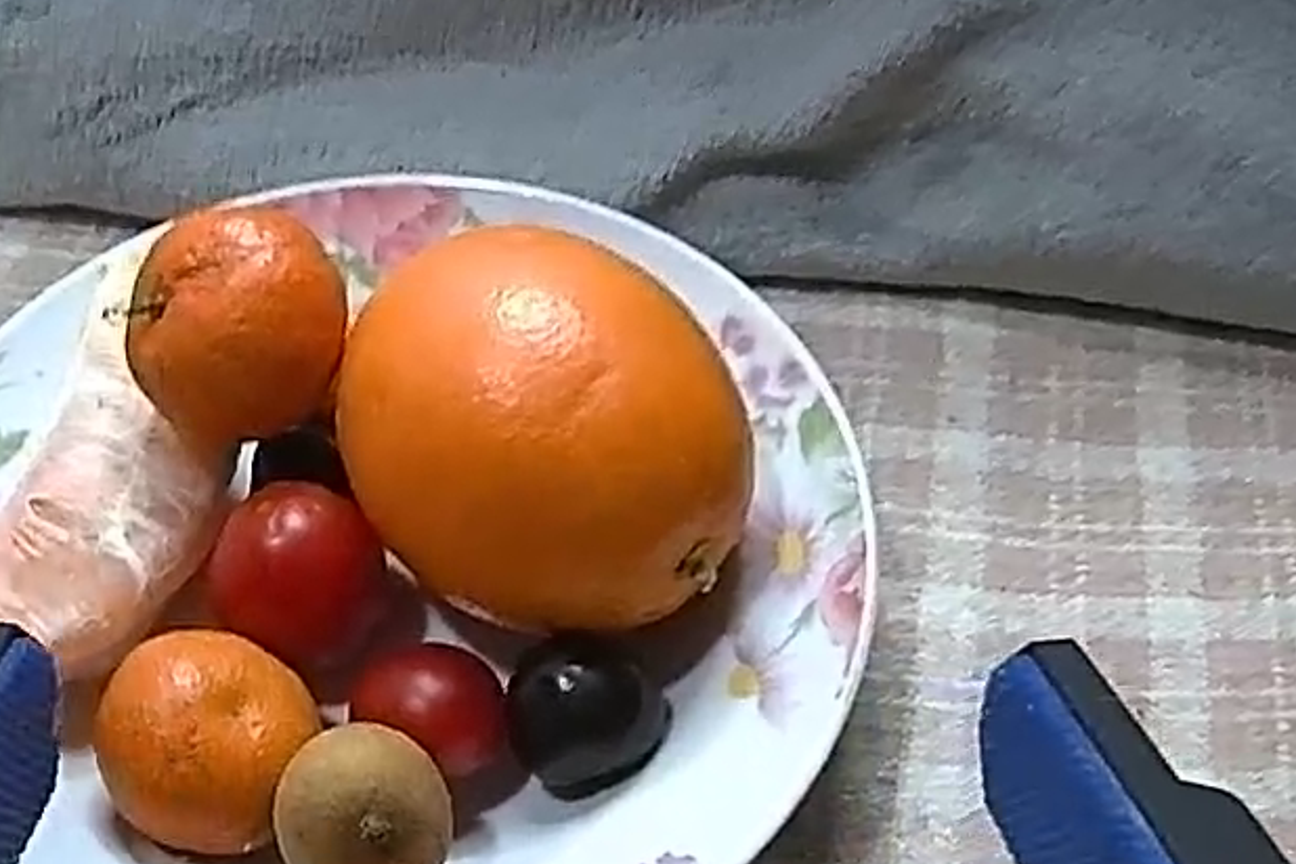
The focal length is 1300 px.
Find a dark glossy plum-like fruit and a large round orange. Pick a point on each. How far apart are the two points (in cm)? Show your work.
Dark glossy plum-like fruit: at (584, 714), depth ≈ 19.3 cm
Large round orange: at (542, 426), depth ≈ 19.0 cm
Difference across the image ≈ 4.6 cm
Depth difference = 19.3 - 19.0 = 0.3 cm
Distance = √(difference across the image² + depth difference²) = √(4.6² + 0.3²) = 4.6 cm
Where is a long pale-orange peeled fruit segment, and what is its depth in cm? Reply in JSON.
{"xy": [59, 548], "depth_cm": 21.1}
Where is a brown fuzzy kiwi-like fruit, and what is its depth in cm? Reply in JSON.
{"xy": [363, 818], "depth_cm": 16.9}
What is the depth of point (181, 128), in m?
0.31
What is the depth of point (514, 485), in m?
0.19
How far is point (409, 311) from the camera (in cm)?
21.0
